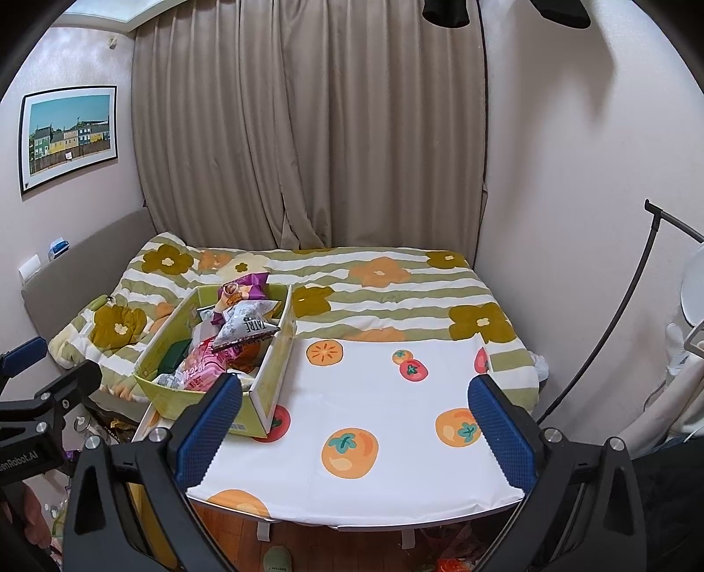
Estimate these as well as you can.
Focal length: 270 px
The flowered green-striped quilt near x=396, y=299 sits 107 cm from the camera.
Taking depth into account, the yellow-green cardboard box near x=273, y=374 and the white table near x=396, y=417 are 22 cm apart.
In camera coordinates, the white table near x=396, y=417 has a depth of 43 cm.
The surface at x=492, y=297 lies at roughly 104 cm from the camera.
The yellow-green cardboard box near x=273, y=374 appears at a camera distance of 42 cm.
